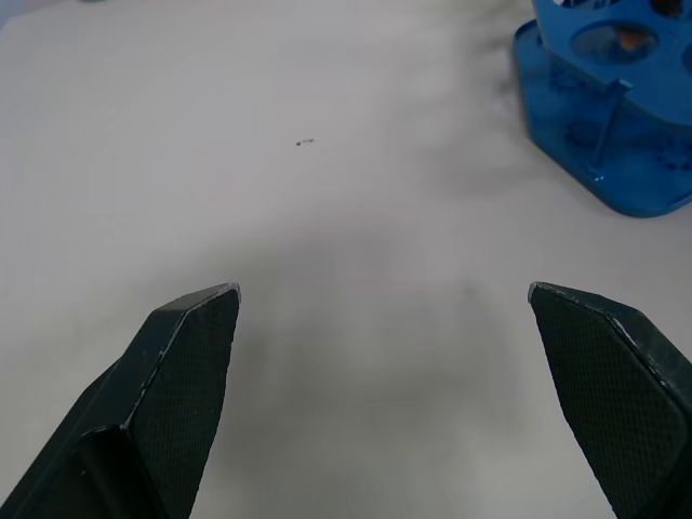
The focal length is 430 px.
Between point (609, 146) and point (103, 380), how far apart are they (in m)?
0.201

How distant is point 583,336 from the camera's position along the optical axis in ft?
0.262

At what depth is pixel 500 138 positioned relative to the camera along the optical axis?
20.4cm

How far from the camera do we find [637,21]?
170mm

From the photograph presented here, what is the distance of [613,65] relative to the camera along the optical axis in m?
0.157

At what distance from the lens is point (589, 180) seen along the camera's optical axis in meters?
0.175

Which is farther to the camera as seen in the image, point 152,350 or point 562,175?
point 562,175

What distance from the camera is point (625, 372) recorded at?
0.222ft

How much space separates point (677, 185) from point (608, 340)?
0.134 m

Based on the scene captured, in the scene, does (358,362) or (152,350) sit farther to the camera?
(358,362)

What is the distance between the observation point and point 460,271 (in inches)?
6.43

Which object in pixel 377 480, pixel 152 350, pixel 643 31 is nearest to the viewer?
pixel 152 350

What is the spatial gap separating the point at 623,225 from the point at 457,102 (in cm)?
10.3

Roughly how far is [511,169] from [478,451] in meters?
0.128

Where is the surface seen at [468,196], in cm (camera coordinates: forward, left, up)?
(18.8, -5.4, 2.8)

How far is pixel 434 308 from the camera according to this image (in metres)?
0.155

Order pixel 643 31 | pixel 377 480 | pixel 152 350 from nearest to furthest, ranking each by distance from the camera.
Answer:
1. pixel 152 350
2. pixel 377 480
3. pixel 643 31

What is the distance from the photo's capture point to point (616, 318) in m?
0.073

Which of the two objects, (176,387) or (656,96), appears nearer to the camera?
(176,387)

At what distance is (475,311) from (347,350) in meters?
0.046

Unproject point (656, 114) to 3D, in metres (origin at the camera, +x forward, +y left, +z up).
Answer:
(0.142, -0.105, 0.049)

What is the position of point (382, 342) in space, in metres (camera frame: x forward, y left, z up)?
(0.150, -0.013, -0.029)

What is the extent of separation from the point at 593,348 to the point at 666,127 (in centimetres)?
10.8
